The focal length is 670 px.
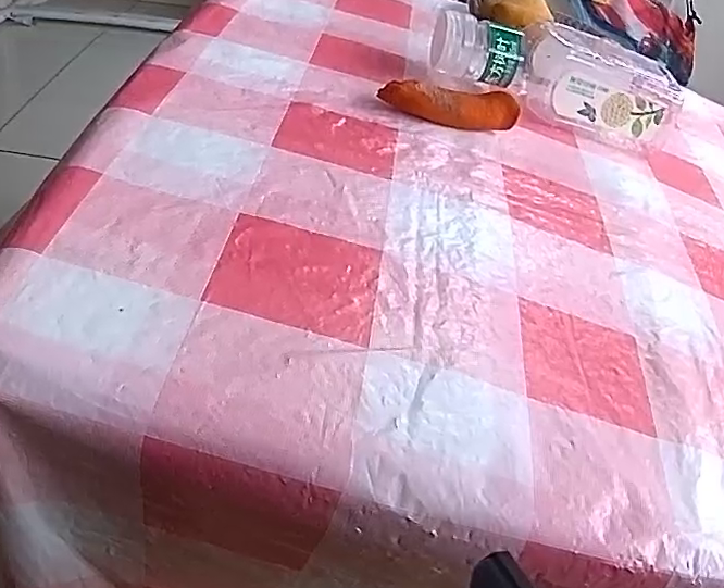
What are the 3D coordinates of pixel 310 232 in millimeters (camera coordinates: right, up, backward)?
(-19, 24, -256)

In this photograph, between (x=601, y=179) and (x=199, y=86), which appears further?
(x=601, y=179)

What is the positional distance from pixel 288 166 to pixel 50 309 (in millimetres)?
129

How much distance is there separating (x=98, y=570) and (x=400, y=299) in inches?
6.25

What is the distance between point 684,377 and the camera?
25.7 cm

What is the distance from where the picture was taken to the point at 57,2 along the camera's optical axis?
139.8cm

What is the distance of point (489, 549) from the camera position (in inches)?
7.21

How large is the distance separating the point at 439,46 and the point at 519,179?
0.10 m

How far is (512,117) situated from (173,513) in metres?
0.28

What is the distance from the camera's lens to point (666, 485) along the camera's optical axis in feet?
0.69

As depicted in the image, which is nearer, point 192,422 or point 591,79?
point 192,422

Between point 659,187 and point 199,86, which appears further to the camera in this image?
point 659,187

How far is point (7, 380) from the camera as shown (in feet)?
0.56

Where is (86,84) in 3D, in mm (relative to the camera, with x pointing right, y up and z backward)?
(-506, 417, -1164)

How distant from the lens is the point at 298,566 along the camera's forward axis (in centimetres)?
20.4

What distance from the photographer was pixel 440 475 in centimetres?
18.6

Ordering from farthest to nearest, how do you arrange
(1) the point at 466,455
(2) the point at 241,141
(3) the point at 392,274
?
(2) the point at 241,141 > (3) the point at 392,274 > (1) the point at 466,455

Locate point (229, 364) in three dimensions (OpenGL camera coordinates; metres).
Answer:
(-0.039, -0.021, -0.195)

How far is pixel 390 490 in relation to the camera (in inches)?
7.11

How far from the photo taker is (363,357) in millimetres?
213

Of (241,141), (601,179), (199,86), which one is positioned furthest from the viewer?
(601,179)

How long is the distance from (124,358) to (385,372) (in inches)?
3.17

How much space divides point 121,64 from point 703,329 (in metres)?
1.24
